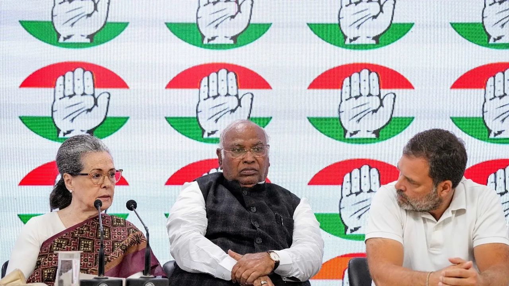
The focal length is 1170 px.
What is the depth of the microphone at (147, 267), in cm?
431.2
